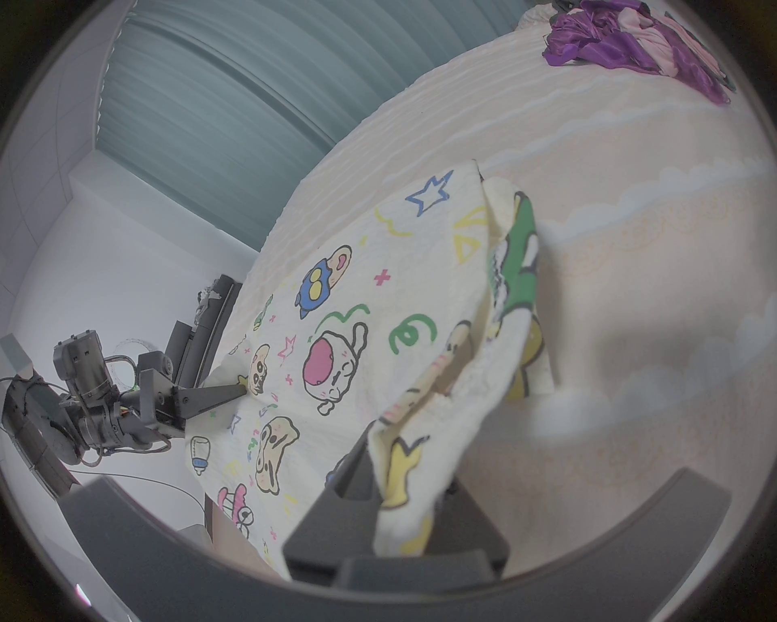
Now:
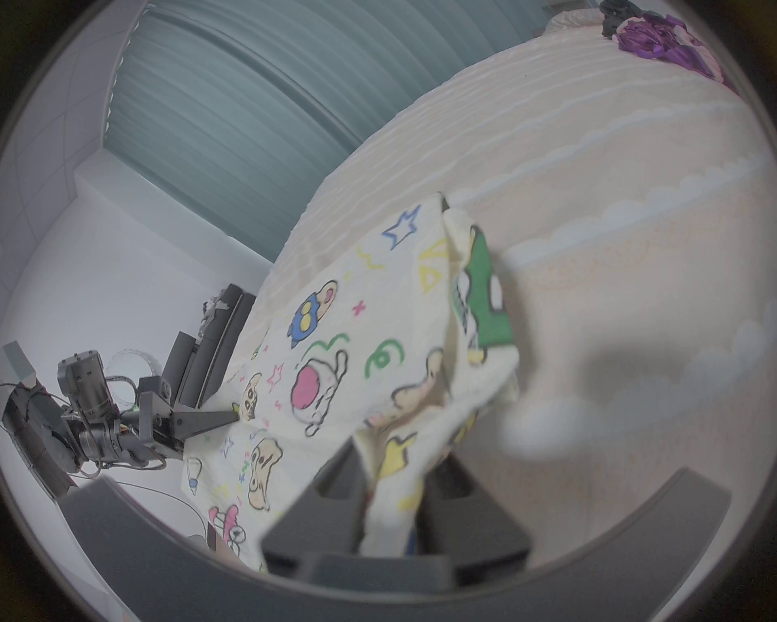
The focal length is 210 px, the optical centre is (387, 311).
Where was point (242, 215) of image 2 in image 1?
[231, 210]
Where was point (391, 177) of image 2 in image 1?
[304, 227]
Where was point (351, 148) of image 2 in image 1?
[327, 149]
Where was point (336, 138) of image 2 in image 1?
[311, 140]
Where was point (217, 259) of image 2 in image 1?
[209, 252]
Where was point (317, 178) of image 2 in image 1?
[297, 176]
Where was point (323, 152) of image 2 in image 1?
[302, 152]
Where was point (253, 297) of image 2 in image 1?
[243, 286]
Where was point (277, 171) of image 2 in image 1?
[260, 170]
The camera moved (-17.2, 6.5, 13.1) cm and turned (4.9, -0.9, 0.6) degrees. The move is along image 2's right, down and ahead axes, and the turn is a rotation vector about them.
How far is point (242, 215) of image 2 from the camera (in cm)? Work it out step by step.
Same point in image 1: (231, 210)
Lens distortion: too large to triangulate
Estimated depth ~ 162.1 cm
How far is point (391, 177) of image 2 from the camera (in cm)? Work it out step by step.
Same point in image 1: (304, 227)
Lens distortion: too large to triangulate
Estimated depth ~ 28.1 cm
